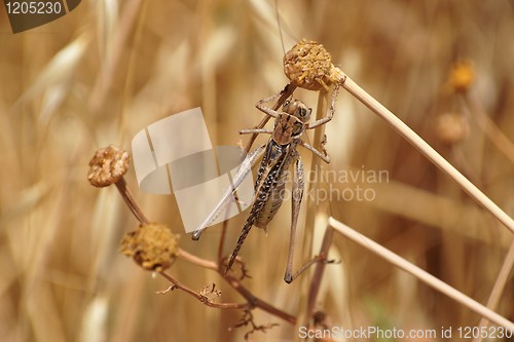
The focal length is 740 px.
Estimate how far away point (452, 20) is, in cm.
19.8
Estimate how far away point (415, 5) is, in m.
0.205
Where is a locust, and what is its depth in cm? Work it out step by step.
Pixel: (274, 173)
Edge pixels: (225, 273), (299, 101)
Size in the image = √((299 − 225)² + (273 − 101)²) = 187 px
Actual size ≈ 3.6 cm
Distance = focal length × actual size / size in the image = 740 × 3.6 / 187 = 14.2 cm
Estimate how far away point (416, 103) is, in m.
0.207
